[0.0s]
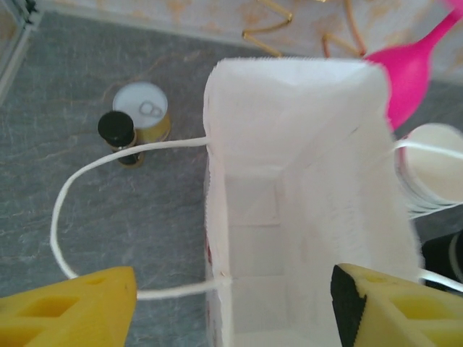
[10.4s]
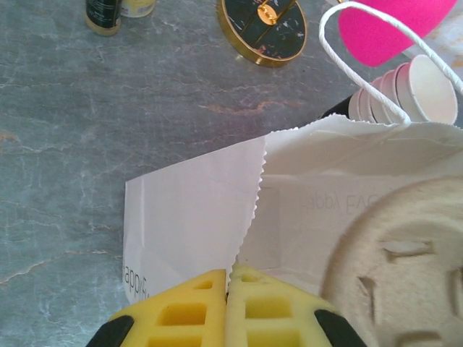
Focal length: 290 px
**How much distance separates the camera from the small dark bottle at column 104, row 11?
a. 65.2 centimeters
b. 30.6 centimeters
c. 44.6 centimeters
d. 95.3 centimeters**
b

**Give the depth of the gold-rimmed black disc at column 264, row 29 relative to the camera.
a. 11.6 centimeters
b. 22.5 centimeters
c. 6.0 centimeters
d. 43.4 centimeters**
d

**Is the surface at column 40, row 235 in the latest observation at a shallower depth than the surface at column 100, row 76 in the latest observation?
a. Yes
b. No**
a

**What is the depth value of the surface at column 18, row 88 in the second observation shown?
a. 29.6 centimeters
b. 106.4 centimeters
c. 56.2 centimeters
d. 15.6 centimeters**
a

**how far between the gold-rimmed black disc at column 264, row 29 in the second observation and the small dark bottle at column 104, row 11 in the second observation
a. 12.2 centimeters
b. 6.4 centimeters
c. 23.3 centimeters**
c

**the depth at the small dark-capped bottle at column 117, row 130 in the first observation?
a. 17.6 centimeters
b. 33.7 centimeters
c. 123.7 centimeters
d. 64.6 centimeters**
b

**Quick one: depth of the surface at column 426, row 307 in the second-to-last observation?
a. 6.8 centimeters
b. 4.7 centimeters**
a

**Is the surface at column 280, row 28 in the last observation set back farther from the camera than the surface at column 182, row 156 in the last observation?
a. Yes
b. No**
a

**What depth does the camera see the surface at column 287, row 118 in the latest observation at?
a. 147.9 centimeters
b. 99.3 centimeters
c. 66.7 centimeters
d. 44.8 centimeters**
d

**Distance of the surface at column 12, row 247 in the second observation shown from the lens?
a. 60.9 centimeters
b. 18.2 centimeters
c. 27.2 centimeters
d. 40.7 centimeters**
c

